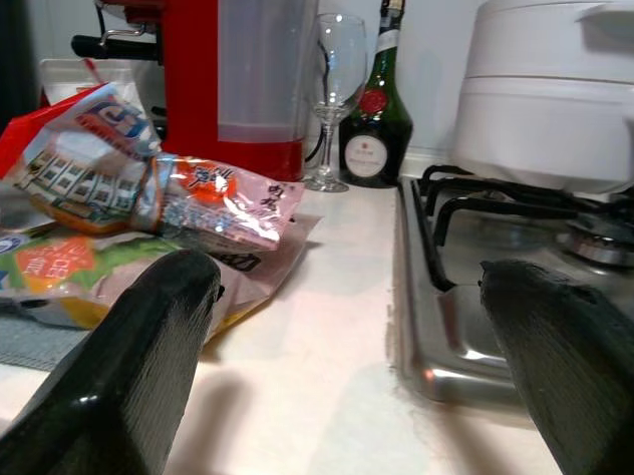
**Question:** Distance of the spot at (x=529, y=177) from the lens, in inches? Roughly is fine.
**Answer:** The depth is 15 in.

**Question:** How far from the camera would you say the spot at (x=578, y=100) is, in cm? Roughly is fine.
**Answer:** I'd estimate 36 cm.

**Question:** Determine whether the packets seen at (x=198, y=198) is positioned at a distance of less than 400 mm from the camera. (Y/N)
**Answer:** Y

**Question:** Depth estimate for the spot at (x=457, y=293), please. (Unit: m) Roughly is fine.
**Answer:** Depth: 0.21 m.

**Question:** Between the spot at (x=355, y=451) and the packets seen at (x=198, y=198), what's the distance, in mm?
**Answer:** approx 126 mm

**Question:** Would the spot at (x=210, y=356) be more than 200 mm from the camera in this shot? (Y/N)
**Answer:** N

